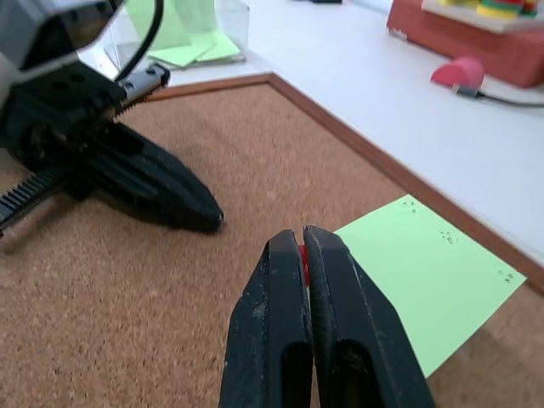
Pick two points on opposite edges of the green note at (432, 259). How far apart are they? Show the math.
Actual span ~ 6.6 cm
Edges: (396, 201), (476, 329)
Apparent span = sqrt((476 - 396)**2 + (329 - 201)**2) = 151 px
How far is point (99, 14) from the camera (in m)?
0.151
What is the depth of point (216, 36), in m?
0.417
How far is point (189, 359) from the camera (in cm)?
12.5
